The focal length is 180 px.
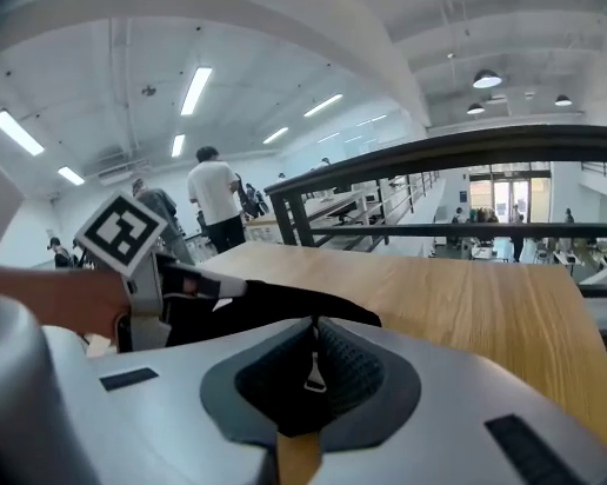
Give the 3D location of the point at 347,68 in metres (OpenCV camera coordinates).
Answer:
(0.444, -1.862, 1.383)

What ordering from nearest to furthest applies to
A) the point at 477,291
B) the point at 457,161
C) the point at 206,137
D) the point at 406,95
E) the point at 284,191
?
the point at 477,291, the point at 457,161, the point at 284,191, the point at 406,95, the point at 206,137

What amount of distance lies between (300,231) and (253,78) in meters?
4.203

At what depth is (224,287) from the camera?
191 mm

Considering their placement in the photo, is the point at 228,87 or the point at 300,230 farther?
the point at 228,87

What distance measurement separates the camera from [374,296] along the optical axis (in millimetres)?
303

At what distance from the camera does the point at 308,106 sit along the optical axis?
436.5cm

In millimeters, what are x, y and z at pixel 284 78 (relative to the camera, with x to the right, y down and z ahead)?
(-520, -3784, 3190)

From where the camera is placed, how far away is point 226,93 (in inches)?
124.39

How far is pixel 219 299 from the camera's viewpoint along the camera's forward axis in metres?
0.188

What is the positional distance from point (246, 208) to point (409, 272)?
3.960 m

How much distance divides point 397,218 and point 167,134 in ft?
19.373

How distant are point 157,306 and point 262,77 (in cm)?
468.2

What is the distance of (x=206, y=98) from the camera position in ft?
10.041

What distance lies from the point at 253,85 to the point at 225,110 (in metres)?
1.132

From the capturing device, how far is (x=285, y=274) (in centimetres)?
48.2

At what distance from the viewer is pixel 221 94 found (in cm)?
314.8

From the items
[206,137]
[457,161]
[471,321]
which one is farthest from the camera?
[206,137]

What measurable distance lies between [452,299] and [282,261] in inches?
18.14

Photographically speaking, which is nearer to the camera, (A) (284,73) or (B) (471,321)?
(B) (471,321)

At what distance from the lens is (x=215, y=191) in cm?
186.5

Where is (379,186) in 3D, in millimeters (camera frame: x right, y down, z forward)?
(755, -556, 1628)
